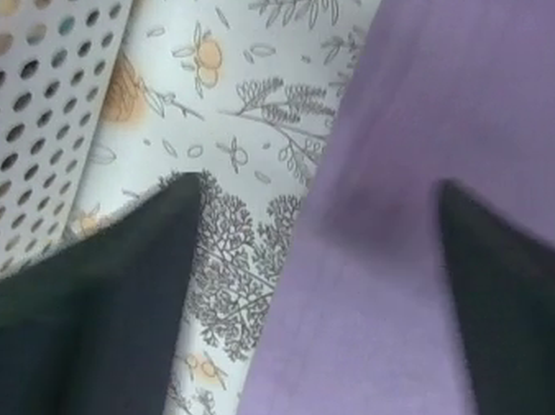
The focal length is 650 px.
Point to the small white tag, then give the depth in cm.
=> small white tag not visible
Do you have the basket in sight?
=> yes
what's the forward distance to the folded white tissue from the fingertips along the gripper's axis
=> no folded white tissue visible
